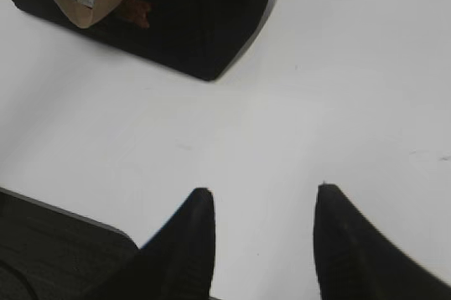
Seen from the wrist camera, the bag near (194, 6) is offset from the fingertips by 0.057 m left.
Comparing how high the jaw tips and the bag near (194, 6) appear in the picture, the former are lower.
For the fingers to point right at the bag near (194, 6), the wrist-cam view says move up.
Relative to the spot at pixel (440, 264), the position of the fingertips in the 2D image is higher.
